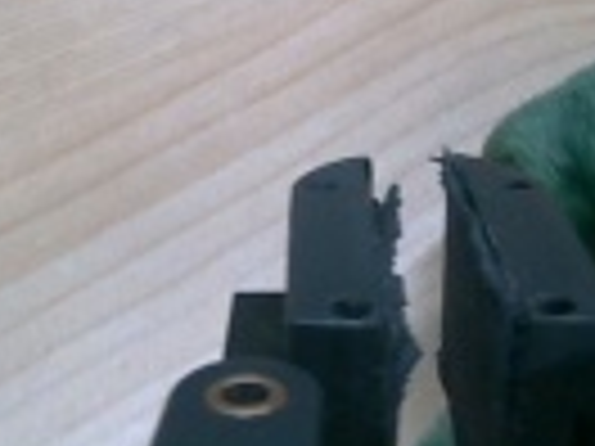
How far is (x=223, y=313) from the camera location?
0.673 ft

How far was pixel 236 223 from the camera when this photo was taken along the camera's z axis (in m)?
0.216

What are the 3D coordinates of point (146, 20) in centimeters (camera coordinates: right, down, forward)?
(-3.7, -5.0, 24.0)

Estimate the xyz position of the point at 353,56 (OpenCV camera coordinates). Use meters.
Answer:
(0.014, -0.042, 0.242)

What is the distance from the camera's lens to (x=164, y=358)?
199 mm

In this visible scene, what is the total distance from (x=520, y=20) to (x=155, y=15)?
0.095 meters

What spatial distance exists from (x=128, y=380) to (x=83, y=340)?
0.013 m

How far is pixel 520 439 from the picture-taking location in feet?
0.231

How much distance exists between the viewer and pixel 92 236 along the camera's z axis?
21.0 cm

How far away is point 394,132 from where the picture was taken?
9.18 inches

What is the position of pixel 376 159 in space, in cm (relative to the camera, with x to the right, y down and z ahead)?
(1.8, -1.5, 22.9)

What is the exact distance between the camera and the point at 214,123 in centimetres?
22.7

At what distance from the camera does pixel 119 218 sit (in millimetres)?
213

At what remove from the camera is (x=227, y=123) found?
0.747 ft
